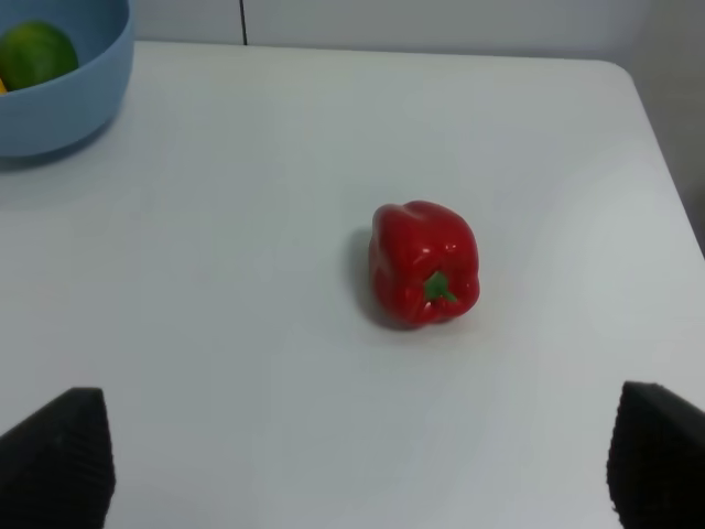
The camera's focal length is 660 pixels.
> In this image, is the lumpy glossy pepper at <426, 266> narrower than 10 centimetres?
yep
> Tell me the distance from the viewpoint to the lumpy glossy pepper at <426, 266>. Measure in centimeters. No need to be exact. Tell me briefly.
Maybe 42 centimetres.
